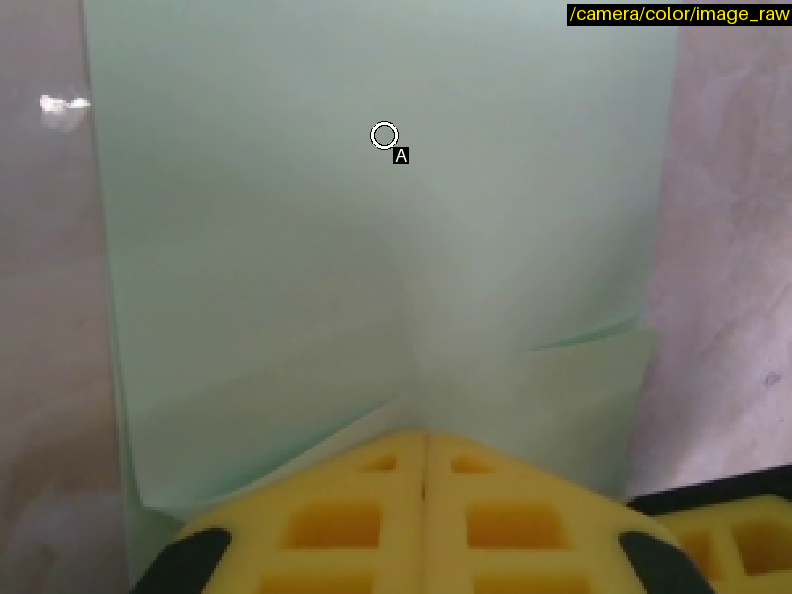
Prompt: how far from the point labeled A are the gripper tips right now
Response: About 49 mm.

